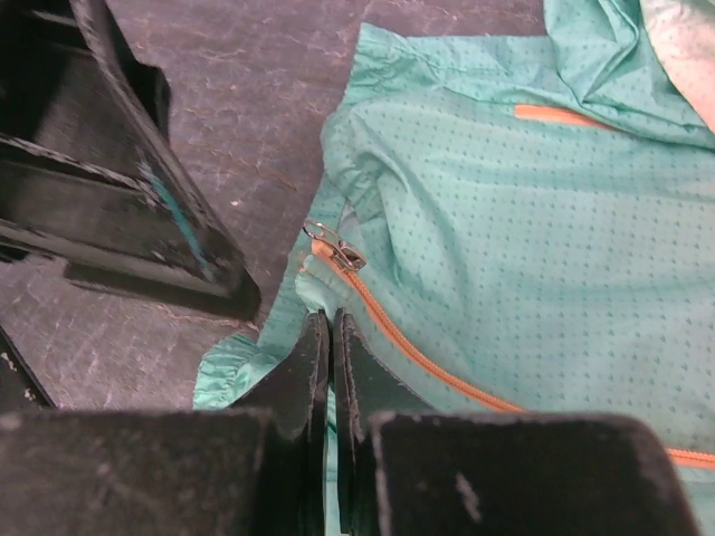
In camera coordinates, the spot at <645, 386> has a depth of 20.4 cm.
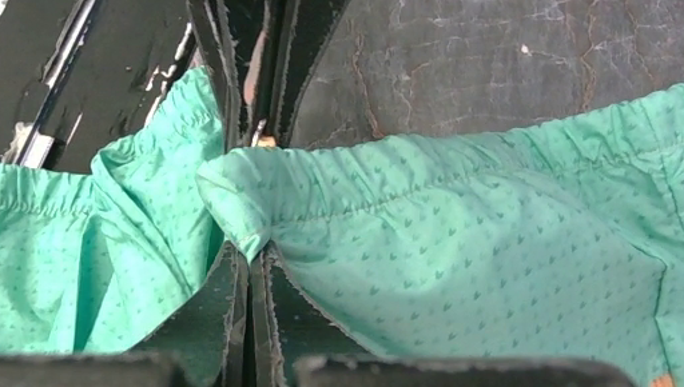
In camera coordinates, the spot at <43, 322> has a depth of 24.9 cm.
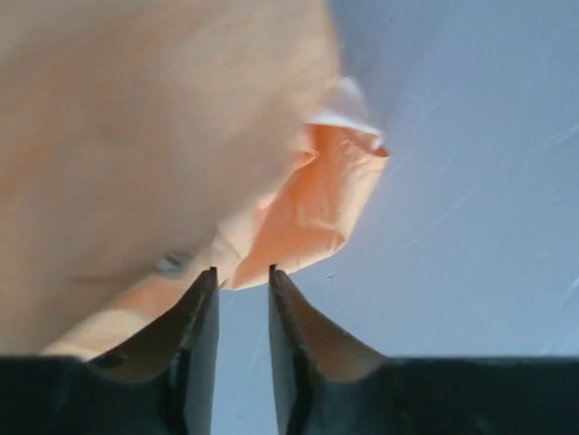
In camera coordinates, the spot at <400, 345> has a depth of 24.8 cm.
